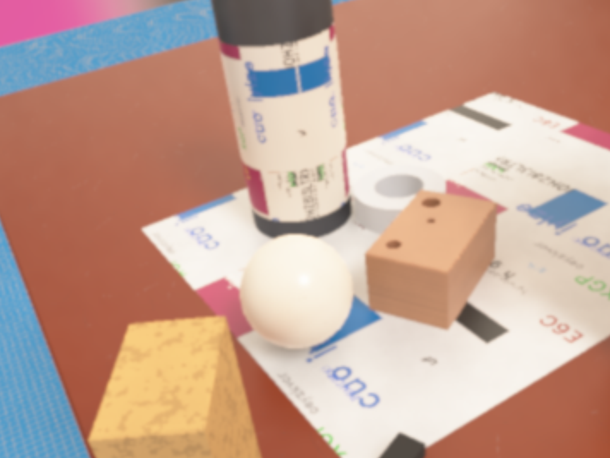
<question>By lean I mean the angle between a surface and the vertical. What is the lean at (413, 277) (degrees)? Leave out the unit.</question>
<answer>0</answer>
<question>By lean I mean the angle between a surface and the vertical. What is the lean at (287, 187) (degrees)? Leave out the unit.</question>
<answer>0</answer>
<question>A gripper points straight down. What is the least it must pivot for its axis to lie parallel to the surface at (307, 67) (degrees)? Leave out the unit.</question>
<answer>0</answer>
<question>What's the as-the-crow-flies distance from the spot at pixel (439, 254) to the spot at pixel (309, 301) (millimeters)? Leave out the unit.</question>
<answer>73</answer>
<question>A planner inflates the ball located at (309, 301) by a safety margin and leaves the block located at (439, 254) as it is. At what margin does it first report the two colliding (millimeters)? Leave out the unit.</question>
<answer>11</answer>
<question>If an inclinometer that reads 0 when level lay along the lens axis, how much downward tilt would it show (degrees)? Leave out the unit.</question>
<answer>31</answer>
